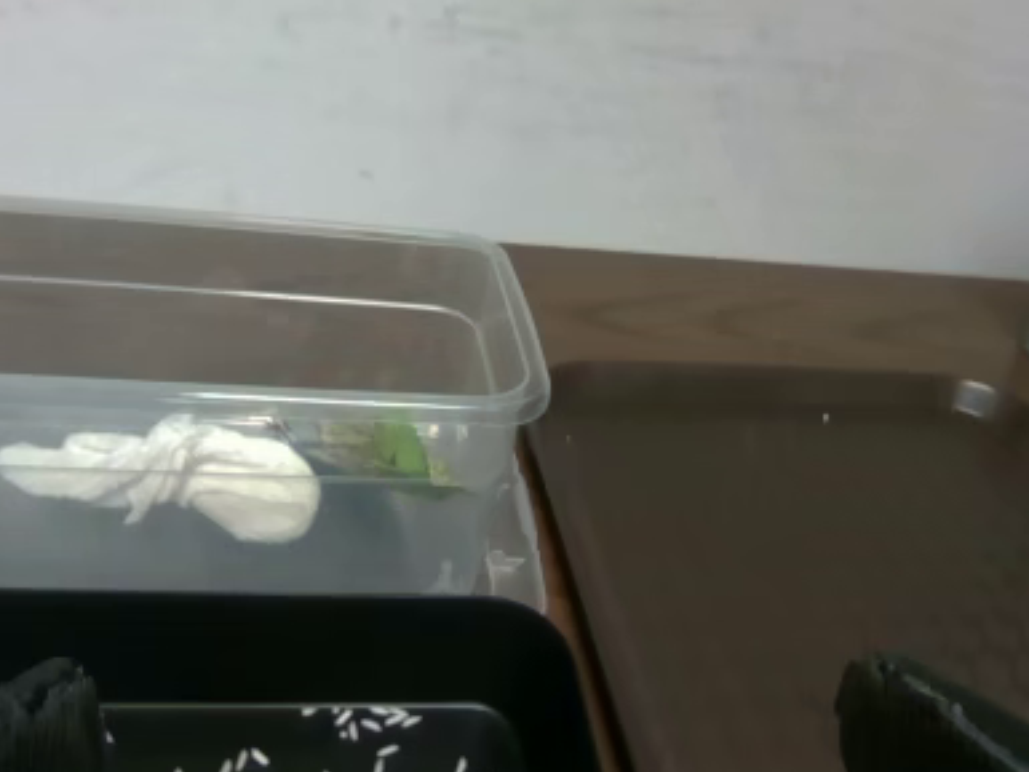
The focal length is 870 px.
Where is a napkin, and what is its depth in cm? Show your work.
Position in the image: (180, 476)
Opposite edges: (12, 445), (318, 494)
Size in the image = sqrt((318 - 12)**2 + (494 - 445)**2) = 310 px
Actual size ~ 8.8 cm
Distance from the camera = focal length * actual size / size in the image = 870 * 8.8 / 310 = 24.7 cm
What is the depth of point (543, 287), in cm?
56.7
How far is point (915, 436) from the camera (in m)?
0.458
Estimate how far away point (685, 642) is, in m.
0.319
